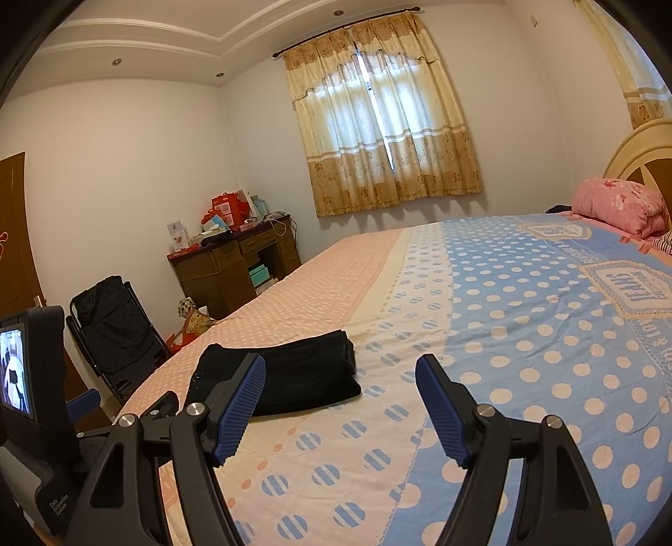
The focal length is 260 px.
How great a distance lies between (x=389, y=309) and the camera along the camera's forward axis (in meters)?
0.529

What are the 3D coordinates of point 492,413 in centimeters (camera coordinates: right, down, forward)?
(5.3, 4.2, 7.0)

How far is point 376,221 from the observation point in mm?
2247

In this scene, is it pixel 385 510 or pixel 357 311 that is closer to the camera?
pixel 385 510

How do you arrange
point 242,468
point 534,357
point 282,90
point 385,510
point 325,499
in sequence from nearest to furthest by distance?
1. point 385,510
2. point 325,499
3. point 242,468
4. point 534,357
5. point 282,90

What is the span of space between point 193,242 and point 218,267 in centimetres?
36.4

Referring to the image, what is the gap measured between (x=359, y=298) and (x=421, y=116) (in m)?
1.910

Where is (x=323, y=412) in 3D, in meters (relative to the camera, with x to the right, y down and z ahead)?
(-0.019, 0.156, 0.306)

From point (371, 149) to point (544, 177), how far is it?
1523 mm

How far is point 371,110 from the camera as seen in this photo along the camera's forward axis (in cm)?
182.4

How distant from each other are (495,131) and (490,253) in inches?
65.43

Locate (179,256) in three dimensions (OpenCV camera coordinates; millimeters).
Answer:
(-1243, -263, 1755)

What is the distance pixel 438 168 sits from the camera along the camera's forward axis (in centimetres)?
181.1

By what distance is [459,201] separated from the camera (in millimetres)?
1897

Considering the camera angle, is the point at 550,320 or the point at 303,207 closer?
the point at 550,320

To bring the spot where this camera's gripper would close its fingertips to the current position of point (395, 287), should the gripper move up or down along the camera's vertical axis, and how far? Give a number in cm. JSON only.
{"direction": "up", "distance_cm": 4.4}

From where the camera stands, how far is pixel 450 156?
5.698 ft

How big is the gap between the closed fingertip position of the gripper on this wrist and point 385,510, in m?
0.166

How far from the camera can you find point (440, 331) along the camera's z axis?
0.409 meters

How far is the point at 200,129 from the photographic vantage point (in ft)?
6.622

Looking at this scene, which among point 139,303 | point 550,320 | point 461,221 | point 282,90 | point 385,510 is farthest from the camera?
point 282,90

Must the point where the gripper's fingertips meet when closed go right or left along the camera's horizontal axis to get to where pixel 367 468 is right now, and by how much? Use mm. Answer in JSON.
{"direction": "right", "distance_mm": 29}

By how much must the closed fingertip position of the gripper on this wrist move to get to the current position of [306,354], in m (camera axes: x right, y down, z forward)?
(-0.050, 0.064, 0.267)

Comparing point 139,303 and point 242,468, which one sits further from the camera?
point 139,303

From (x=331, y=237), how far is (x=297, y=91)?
1.545 metres

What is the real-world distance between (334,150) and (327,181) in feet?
0.970

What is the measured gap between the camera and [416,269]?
71.4 cm
